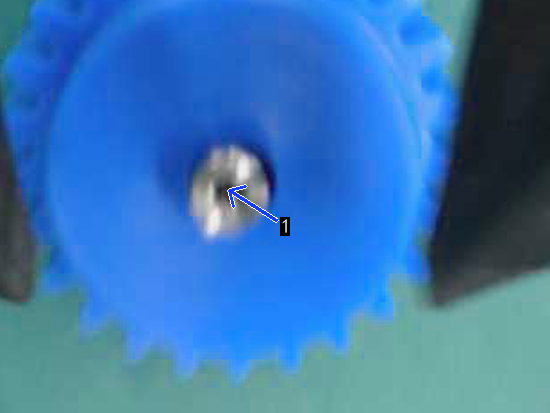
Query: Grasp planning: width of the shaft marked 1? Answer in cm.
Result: 1.2 centimeters
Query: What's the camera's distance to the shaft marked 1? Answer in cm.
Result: 17.7 centimeters
